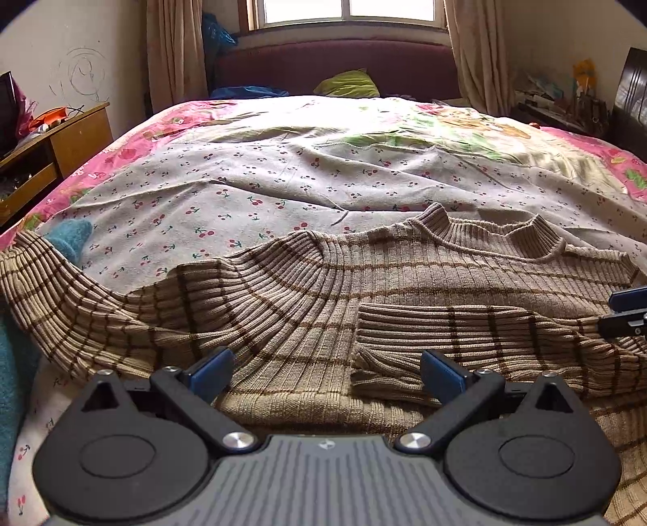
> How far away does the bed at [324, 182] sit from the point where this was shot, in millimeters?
356
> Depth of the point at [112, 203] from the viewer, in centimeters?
31.8
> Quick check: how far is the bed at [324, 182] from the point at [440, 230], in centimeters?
16.6
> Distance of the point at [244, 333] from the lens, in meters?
0.167
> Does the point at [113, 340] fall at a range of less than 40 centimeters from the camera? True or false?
true
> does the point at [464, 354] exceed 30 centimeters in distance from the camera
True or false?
false
